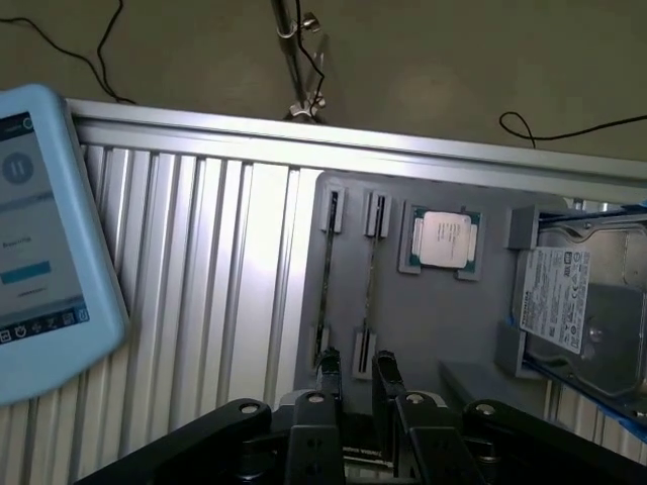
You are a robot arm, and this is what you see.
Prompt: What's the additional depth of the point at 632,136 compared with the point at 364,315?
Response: approximately 818 mm

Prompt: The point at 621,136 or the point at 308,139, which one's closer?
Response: the point at 308,139

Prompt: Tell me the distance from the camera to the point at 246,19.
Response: approximately 1153 mm

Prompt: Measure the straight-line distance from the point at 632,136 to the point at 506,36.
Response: approximately 465 mm

